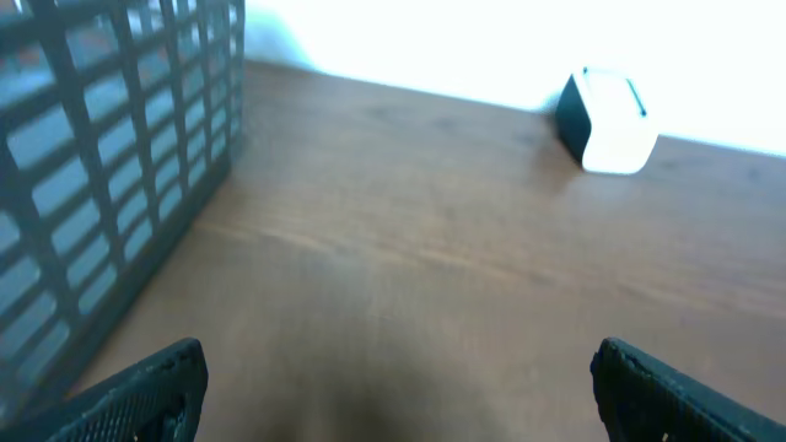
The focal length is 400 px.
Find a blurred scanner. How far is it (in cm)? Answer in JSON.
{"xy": [609, 120], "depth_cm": 45.0}
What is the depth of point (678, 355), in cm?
29.6
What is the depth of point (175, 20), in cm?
20.8
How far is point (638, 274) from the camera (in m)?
0.36
